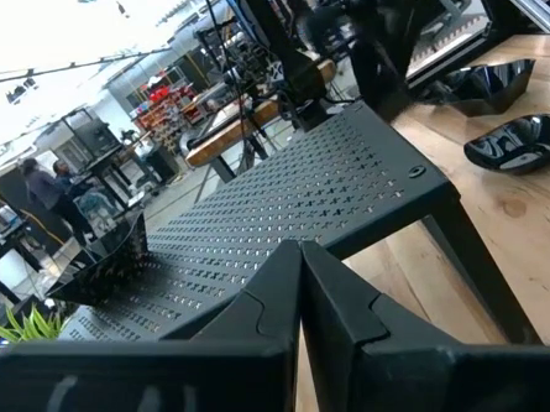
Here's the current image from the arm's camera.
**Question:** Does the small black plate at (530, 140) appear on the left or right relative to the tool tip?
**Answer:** right

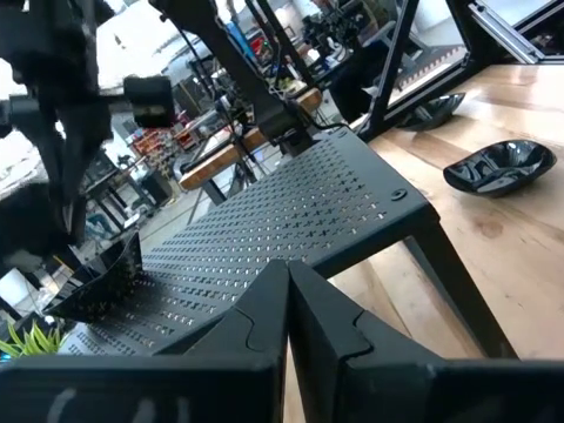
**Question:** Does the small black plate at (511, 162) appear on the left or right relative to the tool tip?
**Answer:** right

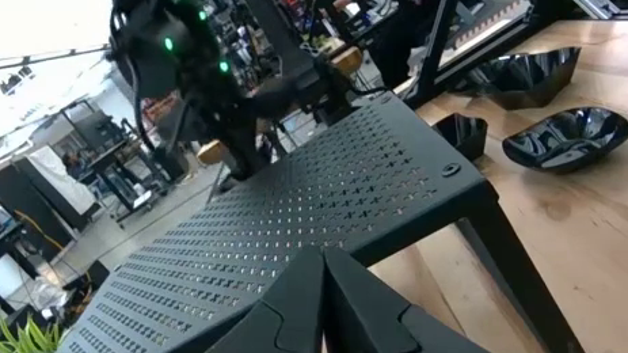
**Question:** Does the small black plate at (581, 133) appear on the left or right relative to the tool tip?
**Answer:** right

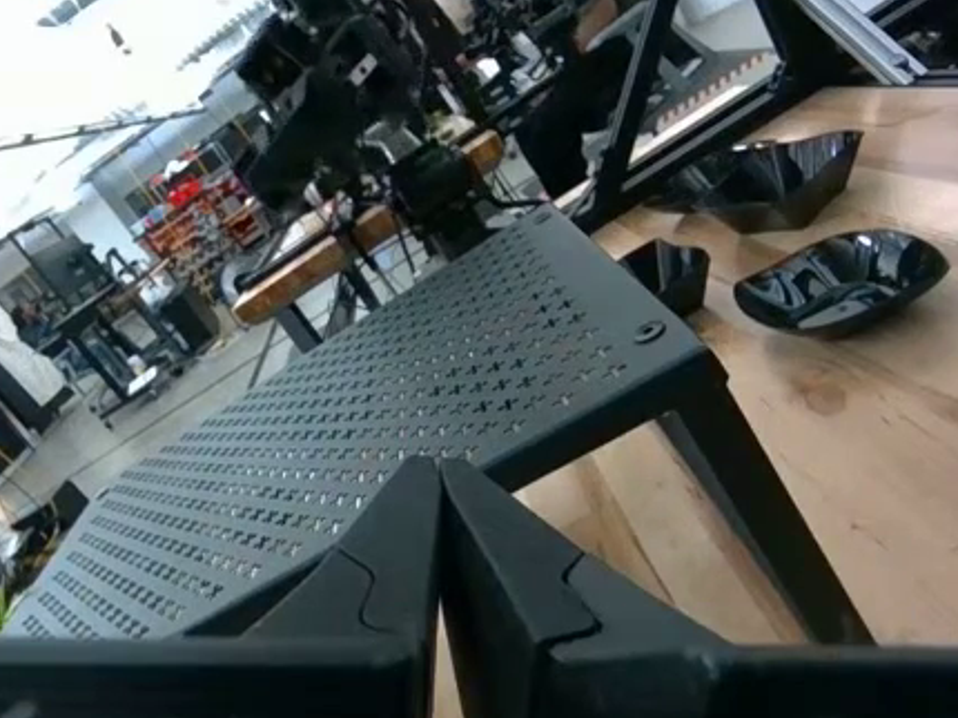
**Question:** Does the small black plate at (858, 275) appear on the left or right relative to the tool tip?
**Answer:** right

